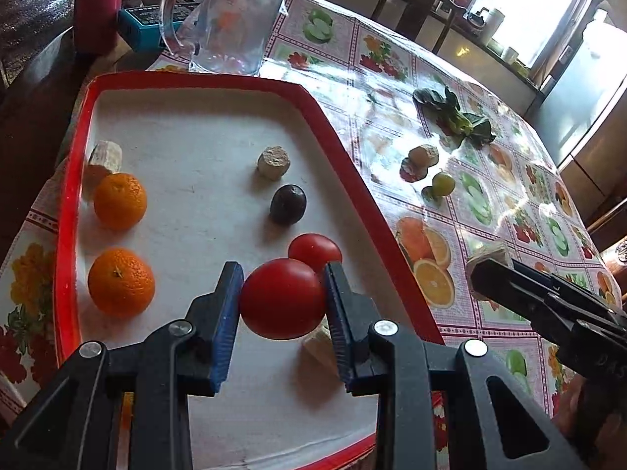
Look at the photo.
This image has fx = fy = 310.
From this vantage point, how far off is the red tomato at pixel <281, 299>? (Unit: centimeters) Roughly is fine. Approximately 10 cm.
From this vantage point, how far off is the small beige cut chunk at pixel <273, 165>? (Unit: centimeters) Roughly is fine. Approximately 23 cm.
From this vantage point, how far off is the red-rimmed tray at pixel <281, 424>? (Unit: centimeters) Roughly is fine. Approximately 13 cm.
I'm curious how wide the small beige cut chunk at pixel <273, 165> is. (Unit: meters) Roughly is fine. 0.02 m, roughly.
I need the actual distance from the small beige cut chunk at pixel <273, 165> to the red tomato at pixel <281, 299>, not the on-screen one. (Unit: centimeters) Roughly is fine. About 14 cm apart.
